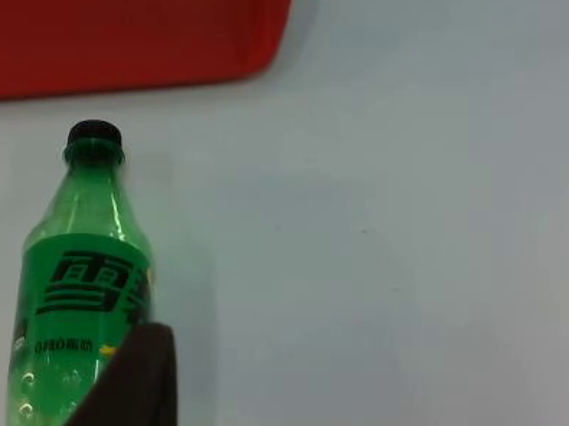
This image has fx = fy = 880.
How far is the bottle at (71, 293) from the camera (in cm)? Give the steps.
Actual span ≈ 5.8 cm
Opposite edges: (18, 287), (149, 303)
Span in the image = sqrt((149 - 18)^2 + (303 - 287)^2) = 132 px
Depth = focal length * actual span / span in the image = 880 * 5.8 / 132 = 38.7 cm
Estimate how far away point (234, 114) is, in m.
0.51
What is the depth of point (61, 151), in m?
0.50
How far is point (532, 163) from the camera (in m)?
0.48
